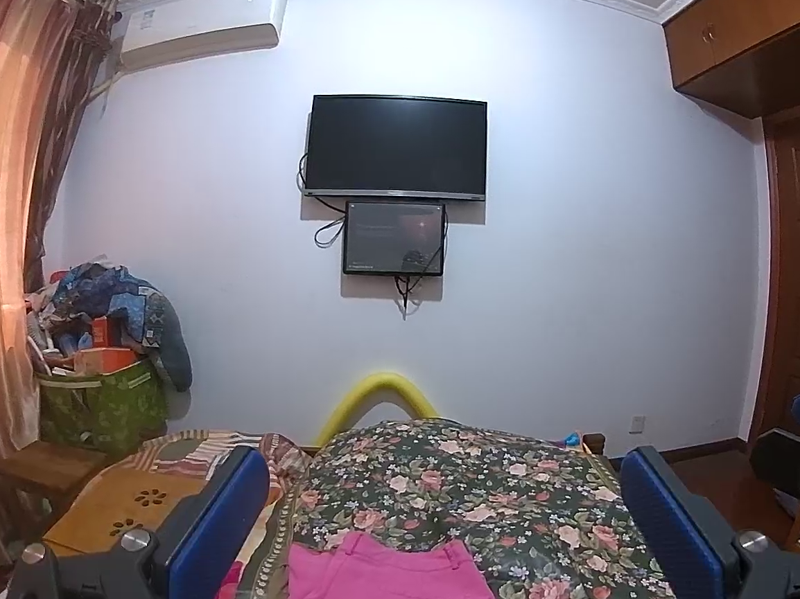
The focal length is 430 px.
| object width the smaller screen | 0.39 m |
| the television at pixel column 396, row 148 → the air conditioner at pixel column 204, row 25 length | 1.12 m |
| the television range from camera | 1.58 m |
